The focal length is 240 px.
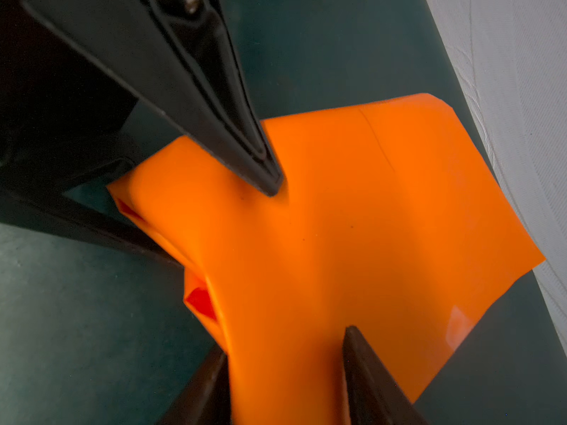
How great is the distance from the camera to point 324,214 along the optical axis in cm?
11.7

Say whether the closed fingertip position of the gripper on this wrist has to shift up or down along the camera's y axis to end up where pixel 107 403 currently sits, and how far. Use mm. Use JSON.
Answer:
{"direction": "down", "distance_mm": 46}

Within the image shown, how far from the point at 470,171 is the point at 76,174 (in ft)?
0.764

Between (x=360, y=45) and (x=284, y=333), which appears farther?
(x=360, y=45)

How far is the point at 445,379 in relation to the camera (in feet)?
0.735

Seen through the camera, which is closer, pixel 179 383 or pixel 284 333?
pixel 284 333

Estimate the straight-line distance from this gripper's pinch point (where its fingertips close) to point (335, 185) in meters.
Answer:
0.074

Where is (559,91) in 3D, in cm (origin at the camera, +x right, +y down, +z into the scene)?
(33.5, -13.7, 28.9)

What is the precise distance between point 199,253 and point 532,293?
1.366ft

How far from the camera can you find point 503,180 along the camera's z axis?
34.1cm

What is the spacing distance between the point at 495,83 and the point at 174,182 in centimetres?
45.5

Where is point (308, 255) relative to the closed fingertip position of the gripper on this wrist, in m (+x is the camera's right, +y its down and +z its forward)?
(0.011, -0.032, 0.009)

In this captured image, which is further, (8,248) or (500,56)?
(500,56)

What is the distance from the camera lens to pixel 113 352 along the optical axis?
134mm

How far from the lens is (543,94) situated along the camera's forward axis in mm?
300

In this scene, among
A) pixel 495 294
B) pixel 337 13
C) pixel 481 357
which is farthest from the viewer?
pixel 337 13

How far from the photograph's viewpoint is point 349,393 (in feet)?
0.235

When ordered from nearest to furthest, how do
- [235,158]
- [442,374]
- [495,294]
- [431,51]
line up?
1. [235,158]
2. [495,294]
3. [442,374]
4. [431,51]

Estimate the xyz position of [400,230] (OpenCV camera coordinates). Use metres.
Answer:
(0.068, 0.009, 0.139)

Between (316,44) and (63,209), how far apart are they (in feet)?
0.926

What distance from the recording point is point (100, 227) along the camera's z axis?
0.094 meters

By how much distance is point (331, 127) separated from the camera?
13.3 centimetres

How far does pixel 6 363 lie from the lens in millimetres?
117

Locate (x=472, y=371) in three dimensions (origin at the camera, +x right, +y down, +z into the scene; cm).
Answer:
(18.8, 14.8, 24.1)

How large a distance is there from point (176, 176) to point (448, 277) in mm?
156

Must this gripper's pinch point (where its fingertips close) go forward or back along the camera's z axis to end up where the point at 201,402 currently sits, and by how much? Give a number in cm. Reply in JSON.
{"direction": "back", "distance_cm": 2.9}

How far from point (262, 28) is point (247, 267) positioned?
0.249 m
